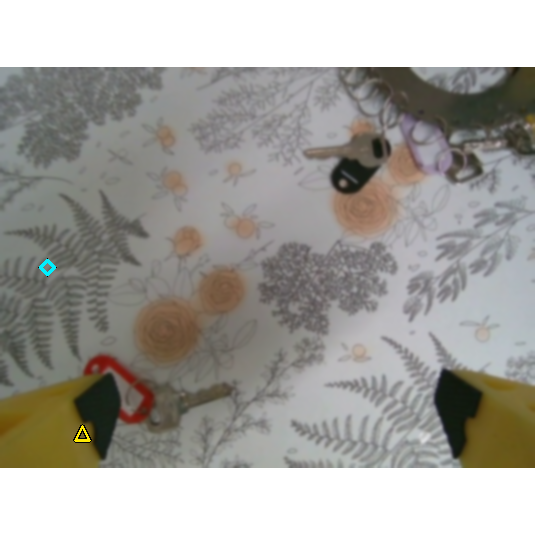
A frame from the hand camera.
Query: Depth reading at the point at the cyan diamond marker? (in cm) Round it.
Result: around 21 centimeters
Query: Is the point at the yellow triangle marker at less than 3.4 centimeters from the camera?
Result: no
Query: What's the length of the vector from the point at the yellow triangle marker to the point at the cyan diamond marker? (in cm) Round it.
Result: around 17 centimeters
